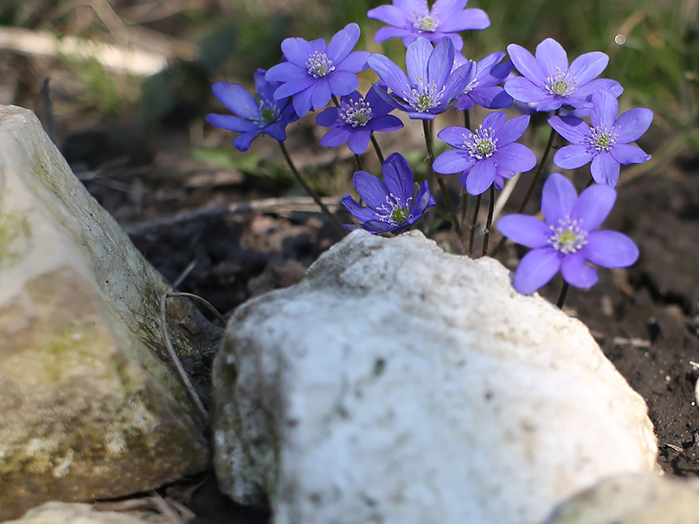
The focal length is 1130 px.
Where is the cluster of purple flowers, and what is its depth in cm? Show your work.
Position in the image: (468, 141)
Edge pixels: (218, 83), (616, 181)
Apparent size = √((616 − 218)² + (181 − 83)²) = 410 px
Physical size ≈ 10.5 cm
Distance from the camera = focal length × physical size / apparent size = 1130 × 10.5 / 410 = 28.9 cm
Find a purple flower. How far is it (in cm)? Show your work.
Position in the image: (567, 237)
Edge pixels: (521, 258), (621, 233)
Apparent size = √((621 − 521)² + (258 − 233)²) = 103 px
Physical size ≈ 2.4 cm
Distance from the camera = focal length × physical size / apparent size = 1130 × 2.4 / 103 = 26.3 cm
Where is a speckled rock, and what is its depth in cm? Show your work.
Position in the image: (413, 434)
Edge pixels: (217, 470), (632, 391)
Apparent size = √((632 − 217)² + (470 − 391)²) = 422 px
Physical size ≈ 9.6 cm
Distance from the camera = focal length × physical size / apparent size = 1130 × 9.6 / 422 = 25.7 cm
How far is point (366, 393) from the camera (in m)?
0.254
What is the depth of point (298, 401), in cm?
25.2
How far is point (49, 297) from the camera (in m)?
0.263
